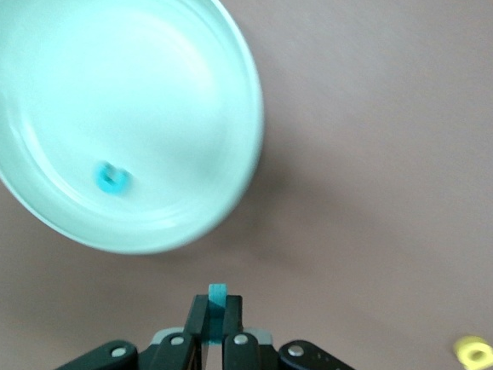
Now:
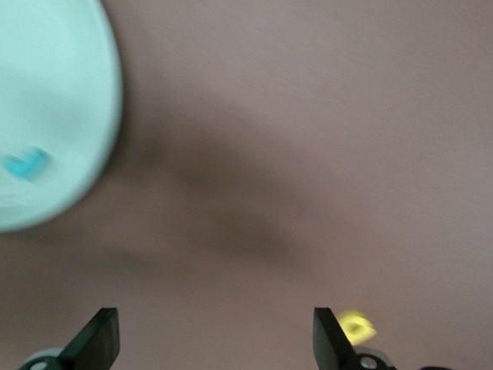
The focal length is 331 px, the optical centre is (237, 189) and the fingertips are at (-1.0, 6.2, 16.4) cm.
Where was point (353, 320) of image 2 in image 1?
[478, 347]
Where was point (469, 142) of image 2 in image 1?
out of view
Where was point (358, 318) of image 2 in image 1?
[481, 345]
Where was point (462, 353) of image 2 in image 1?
out of view
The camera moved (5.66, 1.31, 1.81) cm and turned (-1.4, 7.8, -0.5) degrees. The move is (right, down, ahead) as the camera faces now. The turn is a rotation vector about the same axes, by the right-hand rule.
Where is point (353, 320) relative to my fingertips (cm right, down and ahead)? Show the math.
In image 1: (478, 347)
Lens distortion: small
Corrected for the turn = (478, 347) rotated by (1.4, -7.8, 0.5) degrees = (412, 327)
Shift in x = 412 - 353 = 59 px
Pixels from centre = 412 - 237 = 175 px
Depth = (focal length * move right - pixels from centre * move ahead) / shift = (331 * 5.66 - 175 * 1.81) / 59 = (1873.46 - 316.75) / 59 = 1556.71 / 59 = 26.4 cm
Right of the camera = (x - centre x) * depth / focal length = (353 - 237) * 26.4 / 331 = 9.3 cm
Down from the camera = (y - centre y) * depth / focal length = (320 - 189) * 26.4 / 331 = 10.4 cm
Offset = (right, down, depth) - fingertips = (9.3, 10.4, 26.4) - (-1.0, 6.2, 16.4) = (10.3, 4.2, 10.0) cm
Is that point where the fingertips would close? no
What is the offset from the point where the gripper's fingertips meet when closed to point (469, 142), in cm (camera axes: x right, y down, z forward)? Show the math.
In image 1: out of view, so can't triangulate
Estimated depth: about 22.9 cm
Right of the camera: about 16.2 cm
Down from the camera: about -3.3 cm
Offset = (right, down, depth) - fingertips = (16.2, -3.3, 22.9) - (-1.0, 6.2, 16.4) = (17.2, -9.5, 6.5) cm
Is that point where the fingertips would close? no
